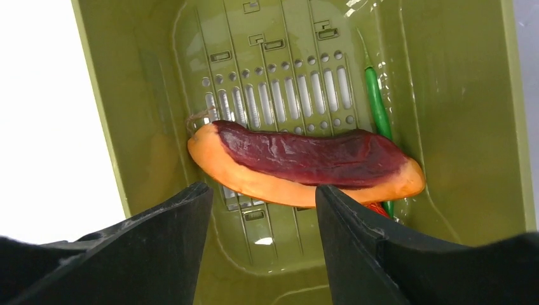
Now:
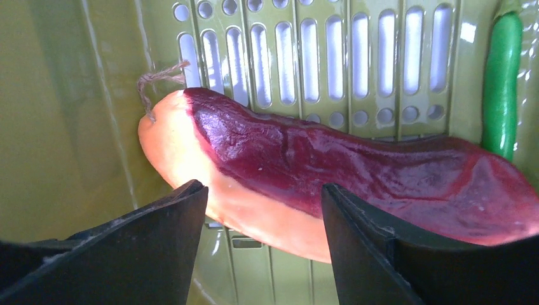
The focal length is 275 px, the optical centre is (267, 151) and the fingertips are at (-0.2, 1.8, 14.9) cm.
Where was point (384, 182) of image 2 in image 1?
[326, 156]
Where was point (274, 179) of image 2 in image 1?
[267, 164]
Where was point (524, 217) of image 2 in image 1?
[398, 163]
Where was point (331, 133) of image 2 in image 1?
[294, 135]
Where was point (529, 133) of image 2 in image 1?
[399, 124]
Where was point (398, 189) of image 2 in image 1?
[334, 159]
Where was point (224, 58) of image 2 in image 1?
[231, 103]
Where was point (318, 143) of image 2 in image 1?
[288, 141]
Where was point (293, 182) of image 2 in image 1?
[277, 164]
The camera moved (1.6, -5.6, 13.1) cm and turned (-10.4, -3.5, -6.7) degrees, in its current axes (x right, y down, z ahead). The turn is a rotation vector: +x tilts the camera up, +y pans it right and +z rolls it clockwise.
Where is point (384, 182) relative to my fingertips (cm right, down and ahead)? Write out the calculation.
In image 1: (326, 156)
Lens distortion: small
Corrected for the turn = (326, 156) rotated by (10.4, 3.5, 6.7) degrees = (347, 114)
Disparity in y = 114 - 182 = -68 px
Pixels from centre = 114 - 151 = -37 px
Depth = (focal length × move down - pixels from centre × move ahead) / disparity = (275 × (-5.6) - (-37) × 13.1) / (-68) = (-1540 - (-484.7)) / (-68) = -1055.3 / (-68) = 15.5 cm
Right of the camera = (x - centre x) × depth / focal length = (384 - 267) × 15.5 / 275 = 6.6 cm
Down from the camera = (y - centre y) × depth / focal length = (182 - 151) × 15.5 / 275 = 1.7 cm
From the fingertips = (right, down, depth) - fingertips = (6.6, 1.7, 15.5) - (-0.2, 1.8, 14.9) = (6.8, -0.1, 0.6) cm
Would the fingertips close on that exact spot? no
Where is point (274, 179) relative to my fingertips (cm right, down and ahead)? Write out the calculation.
In image 1: (267, 164)
Lens distortion: small
Corrected for the turn = (267, 164) rotated by (10.4, 3.5, 6.7) degrees = (285, 115)
Disparity in y = 115 - 179 = -64 px
Pixels from centre = 115 - 151 = -36 px
Depth = (focal length × move down - pixels from centre × move ahead) / disparity = (275 × (-5.6) - (-36) × 13.1) / (-64) = (-1540 - (-471.6)) / (-64) = -1068.4 / (-64) = 16.7 cm
Right of the camera = (x - centre x) × depth / focal length = (274 - 267) × 16.7 / 275 = 0.4 cm
Down from the camera = (y - centre y) × depth / focal length = (179 - 151) × 16.7 / 275 = 1.7 cm
From the fingertips = (right, down, depth) - fingertips = (0.4, 1.7, 16.7) - (-0.2, 1.8, 14.9) = (0.6, -0.1, 1.8) cm
Would the fingertips close on that exact spot? maybe
